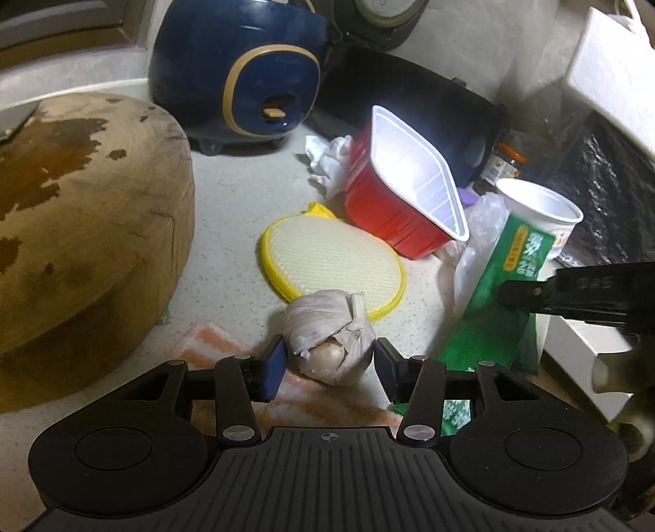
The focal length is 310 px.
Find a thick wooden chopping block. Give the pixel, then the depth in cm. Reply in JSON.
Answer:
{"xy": [82, 213], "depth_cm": 12.4}

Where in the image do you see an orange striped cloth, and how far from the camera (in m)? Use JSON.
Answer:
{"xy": [221, 344], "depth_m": 0.157}

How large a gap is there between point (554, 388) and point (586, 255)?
0.227 m

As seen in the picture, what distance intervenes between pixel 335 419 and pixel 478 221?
25.0cm

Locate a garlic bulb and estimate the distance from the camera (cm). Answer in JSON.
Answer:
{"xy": [328, 340], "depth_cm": 14.0}

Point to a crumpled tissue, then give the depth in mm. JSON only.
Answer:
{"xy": [328, 164], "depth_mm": 324}

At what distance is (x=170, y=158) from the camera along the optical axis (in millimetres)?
186

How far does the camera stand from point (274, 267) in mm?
201

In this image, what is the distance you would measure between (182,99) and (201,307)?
222 mm

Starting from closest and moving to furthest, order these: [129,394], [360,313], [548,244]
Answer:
[129,394]
[360,313]
[548,244]

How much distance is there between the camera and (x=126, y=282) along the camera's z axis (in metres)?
0.114

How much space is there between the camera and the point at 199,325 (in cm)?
16.3

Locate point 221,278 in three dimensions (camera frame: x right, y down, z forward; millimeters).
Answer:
(-71, 6, 196)

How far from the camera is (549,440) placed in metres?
0.047

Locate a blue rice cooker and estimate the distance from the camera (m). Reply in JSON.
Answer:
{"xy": [246, 74], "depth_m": 0.238}

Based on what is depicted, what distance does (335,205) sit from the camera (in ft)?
1.023

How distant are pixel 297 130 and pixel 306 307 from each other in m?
0.403

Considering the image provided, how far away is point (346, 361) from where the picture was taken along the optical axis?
0.136 meters

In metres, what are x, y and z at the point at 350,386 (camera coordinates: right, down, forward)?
(0.012, 0.063, 0.158)

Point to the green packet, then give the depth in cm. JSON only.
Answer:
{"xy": [482, 330], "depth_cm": 18.9}

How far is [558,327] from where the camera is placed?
31.0 cm

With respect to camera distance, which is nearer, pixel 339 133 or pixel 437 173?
pixel 437 173

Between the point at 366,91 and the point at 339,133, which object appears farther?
the point at 339,133
